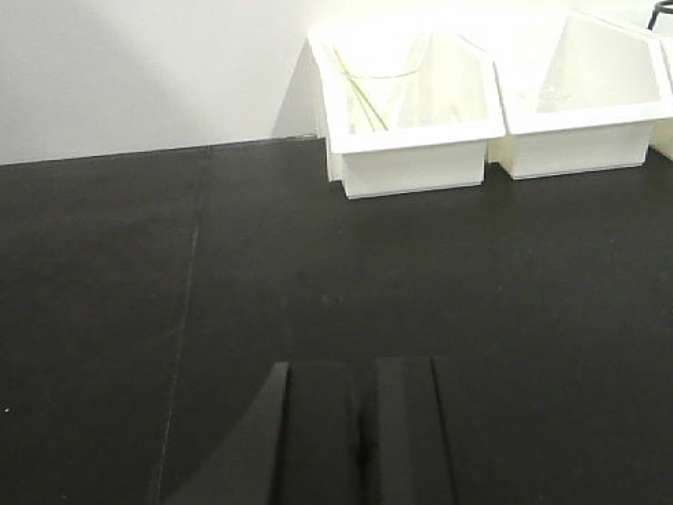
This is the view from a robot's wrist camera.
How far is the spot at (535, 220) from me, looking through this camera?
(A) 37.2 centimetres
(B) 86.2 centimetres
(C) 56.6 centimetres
C
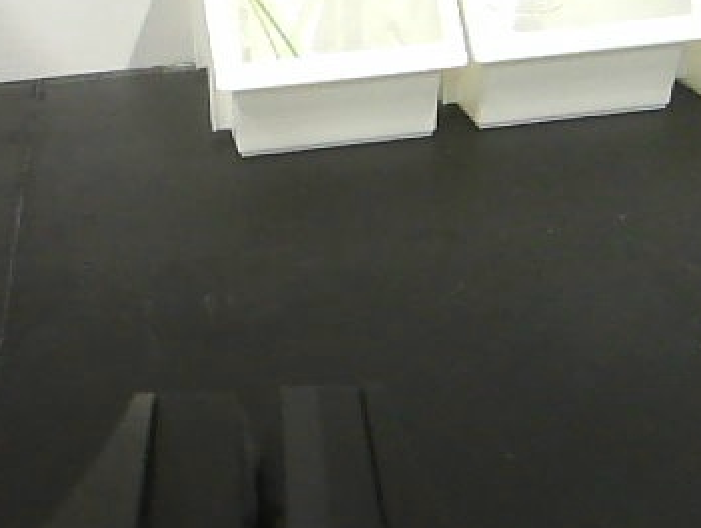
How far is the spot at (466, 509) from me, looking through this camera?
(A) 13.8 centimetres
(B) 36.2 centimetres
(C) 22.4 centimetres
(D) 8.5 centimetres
B
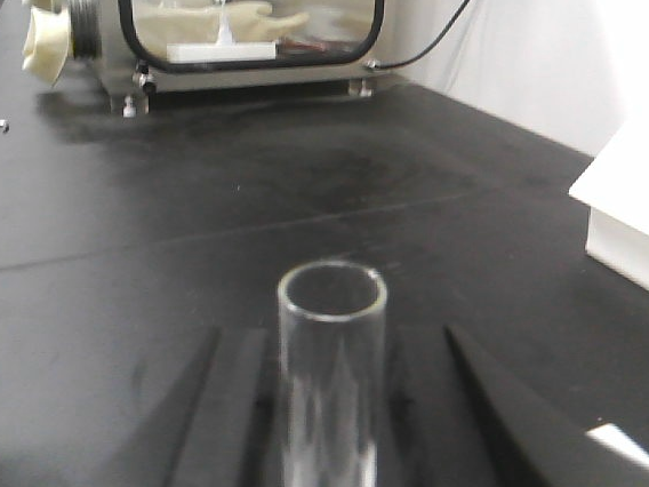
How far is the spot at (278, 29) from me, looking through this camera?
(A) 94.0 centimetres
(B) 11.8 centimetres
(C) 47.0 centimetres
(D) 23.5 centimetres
A
